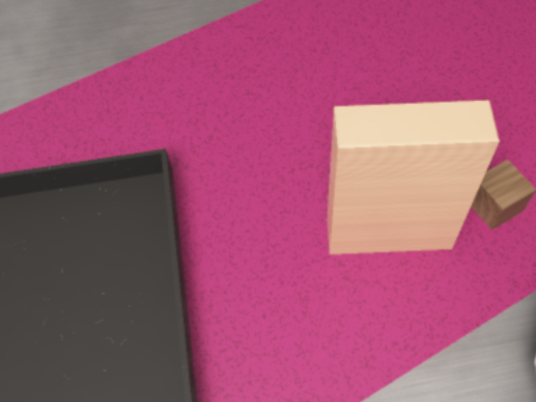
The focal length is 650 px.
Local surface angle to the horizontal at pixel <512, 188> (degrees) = 0
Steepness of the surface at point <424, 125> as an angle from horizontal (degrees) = 0
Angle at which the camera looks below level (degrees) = 59
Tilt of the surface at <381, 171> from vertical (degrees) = 0
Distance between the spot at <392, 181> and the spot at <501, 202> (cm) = 9
